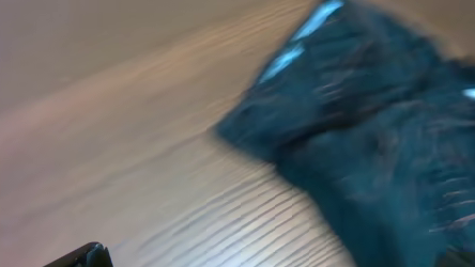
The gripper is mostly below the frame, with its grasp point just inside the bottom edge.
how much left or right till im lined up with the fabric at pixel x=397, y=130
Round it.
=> Maybe 13 centimeters to the right.
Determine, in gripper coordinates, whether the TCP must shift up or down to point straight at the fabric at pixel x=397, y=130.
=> It's down in the gripper's frame.
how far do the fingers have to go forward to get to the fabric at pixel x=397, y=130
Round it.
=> 26 centimeters or so.
